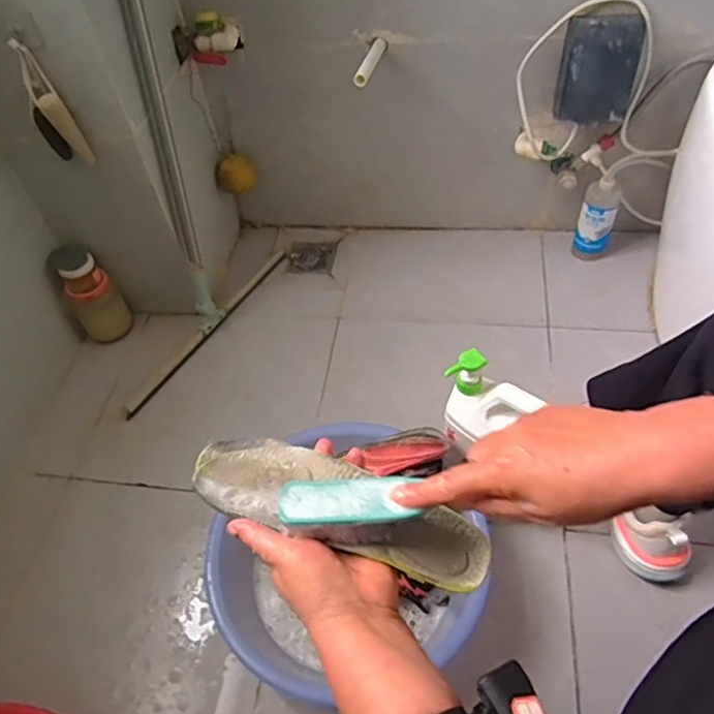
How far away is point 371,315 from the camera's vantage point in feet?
3.72

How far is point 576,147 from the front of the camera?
108.1 cm

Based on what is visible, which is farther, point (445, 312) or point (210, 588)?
point (445, 312)

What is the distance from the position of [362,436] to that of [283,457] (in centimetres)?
37.6

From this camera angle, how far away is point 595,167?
111.4 centimetres

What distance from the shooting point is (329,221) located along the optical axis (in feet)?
4.37

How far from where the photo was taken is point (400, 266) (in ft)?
3.97

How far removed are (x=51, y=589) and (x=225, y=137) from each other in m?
0.88

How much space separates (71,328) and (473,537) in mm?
950

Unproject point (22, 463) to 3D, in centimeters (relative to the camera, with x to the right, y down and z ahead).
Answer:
(-55.5, 17.6, 95.6)

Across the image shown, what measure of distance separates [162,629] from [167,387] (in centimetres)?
42.1

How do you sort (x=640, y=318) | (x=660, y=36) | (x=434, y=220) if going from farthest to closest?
(x=434, y=220) → (x=640, y=318) → (x=660, y=36)

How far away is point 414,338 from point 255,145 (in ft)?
1.71

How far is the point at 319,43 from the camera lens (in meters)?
1.01

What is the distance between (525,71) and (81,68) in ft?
2.34

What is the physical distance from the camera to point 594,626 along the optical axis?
2.535 ft

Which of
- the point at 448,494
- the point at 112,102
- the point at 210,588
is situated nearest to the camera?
the point at 448,494

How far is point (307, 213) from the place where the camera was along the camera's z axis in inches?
52.15

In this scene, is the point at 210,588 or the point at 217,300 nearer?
the point at 210,588

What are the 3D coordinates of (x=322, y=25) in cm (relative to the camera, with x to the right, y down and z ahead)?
(-5.7, -55.6, 98.6)

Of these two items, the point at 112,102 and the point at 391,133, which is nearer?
the point at 112,102

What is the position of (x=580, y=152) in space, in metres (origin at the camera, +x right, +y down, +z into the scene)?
(0.409, -0.375, 1.091)

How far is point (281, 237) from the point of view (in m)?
1.33
